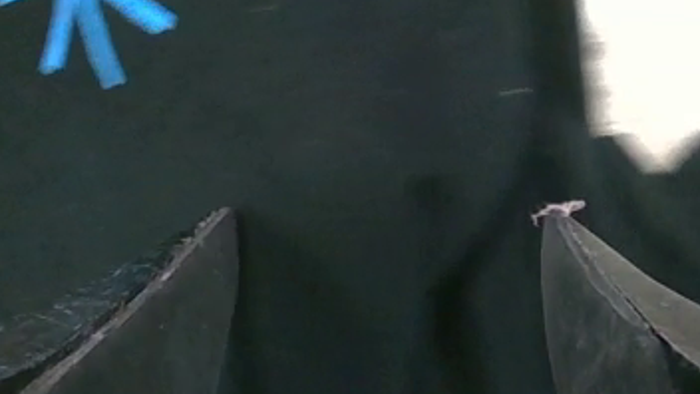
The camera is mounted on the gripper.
Operator: In a per-half count of items, which half's total, right or left, does the logo add to?
Robot: left
Operator: Seen through the back of a slide of this image, which side holds the logo, right or left?
Robot: right
